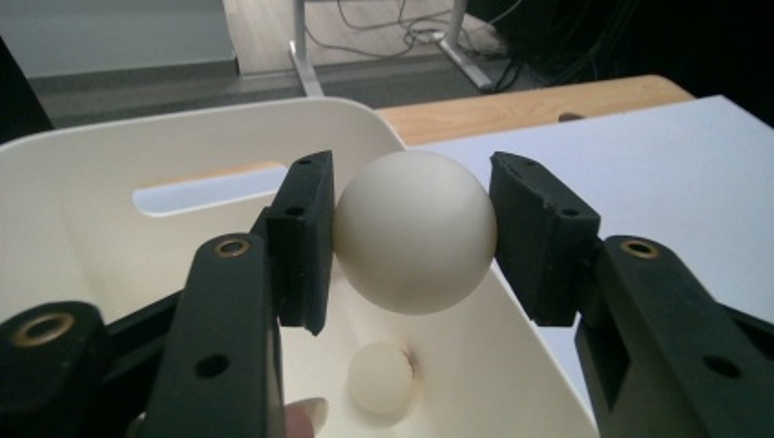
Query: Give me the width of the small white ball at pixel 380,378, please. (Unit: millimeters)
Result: Approximately 42 mm.
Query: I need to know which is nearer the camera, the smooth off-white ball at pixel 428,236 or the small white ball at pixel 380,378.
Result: The smooth off-white ball.
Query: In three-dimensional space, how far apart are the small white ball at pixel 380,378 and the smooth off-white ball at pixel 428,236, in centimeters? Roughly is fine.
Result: Approximately 19 cm.
